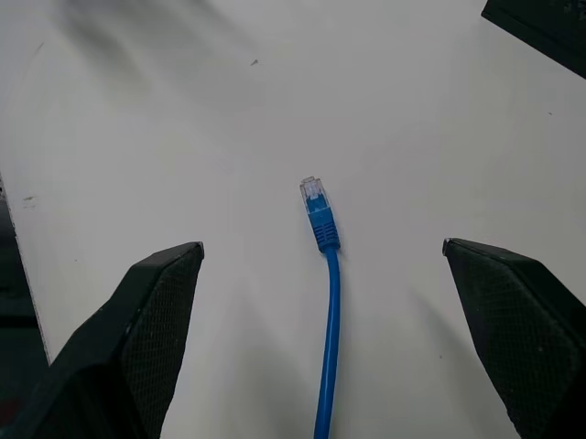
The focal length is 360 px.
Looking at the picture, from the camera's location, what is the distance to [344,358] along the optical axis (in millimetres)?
139

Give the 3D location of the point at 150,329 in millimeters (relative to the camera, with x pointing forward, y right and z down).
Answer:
(66, -25, 20)

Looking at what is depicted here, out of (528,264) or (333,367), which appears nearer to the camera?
(528,264)

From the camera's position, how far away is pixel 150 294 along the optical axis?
0.068 meters

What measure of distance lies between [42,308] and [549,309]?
7.47 inches

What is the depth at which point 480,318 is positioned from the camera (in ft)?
0.278

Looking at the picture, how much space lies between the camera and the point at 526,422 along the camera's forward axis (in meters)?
0.068

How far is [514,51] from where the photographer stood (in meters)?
0.256

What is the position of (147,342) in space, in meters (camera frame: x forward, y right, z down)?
(0.064, -0.025, 0.022)

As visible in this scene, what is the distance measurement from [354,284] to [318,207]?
4.0 centimetres

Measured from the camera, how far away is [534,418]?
6.6 cm

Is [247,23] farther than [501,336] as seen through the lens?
Yes

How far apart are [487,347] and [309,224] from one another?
0.351ft

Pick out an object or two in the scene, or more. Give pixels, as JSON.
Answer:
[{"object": "blue ethernet cable", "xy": [334, 302]}]

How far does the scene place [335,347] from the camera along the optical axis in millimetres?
135

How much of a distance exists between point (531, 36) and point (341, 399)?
0.901 ft

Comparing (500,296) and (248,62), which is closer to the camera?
(500,296)

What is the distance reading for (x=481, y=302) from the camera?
3.29 inches
